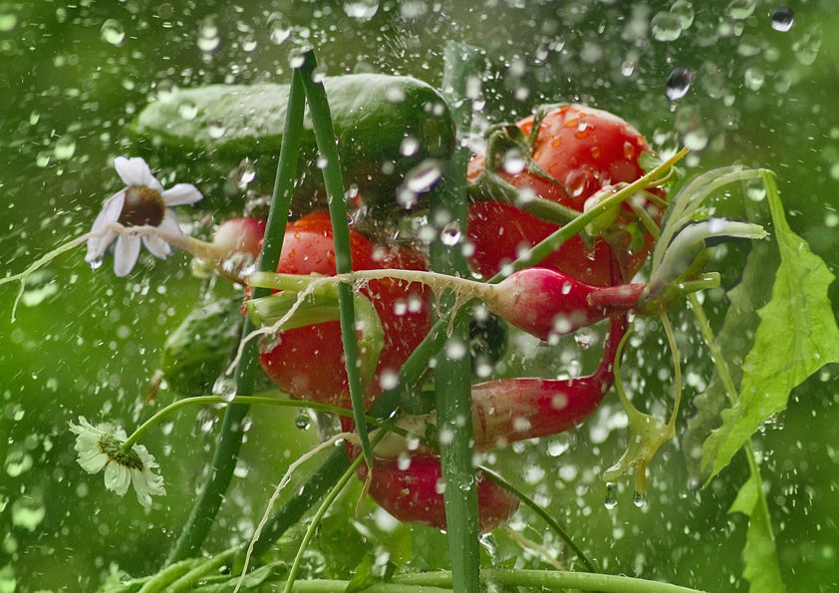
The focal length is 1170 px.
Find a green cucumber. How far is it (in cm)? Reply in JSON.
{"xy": [257, 137], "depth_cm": 38.5}
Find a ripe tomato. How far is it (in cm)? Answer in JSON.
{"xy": [321, 342], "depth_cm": 35.8}
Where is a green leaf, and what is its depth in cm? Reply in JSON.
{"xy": [732, 344], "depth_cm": 38.8}
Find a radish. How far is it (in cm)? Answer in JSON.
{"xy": [425, 491], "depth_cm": 36.6}
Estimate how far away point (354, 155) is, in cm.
37.1
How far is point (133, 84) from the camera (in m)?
0.484
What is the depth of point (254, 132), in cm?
38.6
